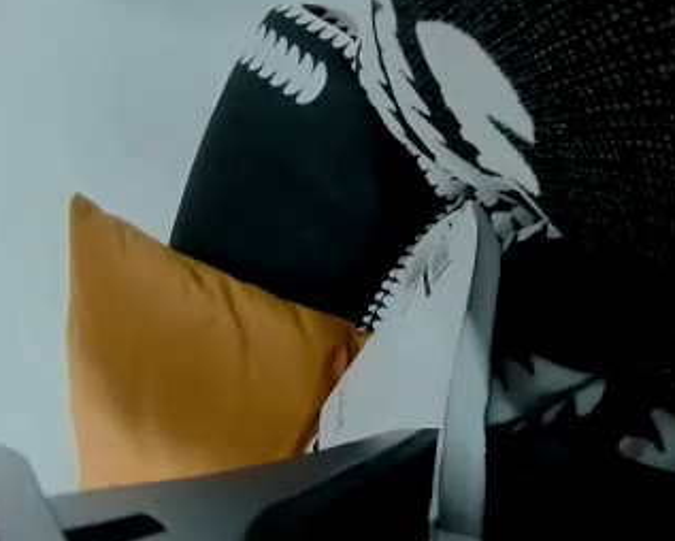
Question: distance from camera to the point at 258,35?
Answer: 34 centimeters, roughly.

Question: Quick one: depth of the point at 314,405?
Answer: Roughly 33 centimeters.

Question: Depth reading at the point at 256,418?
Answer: I'd say 33 centimeters.

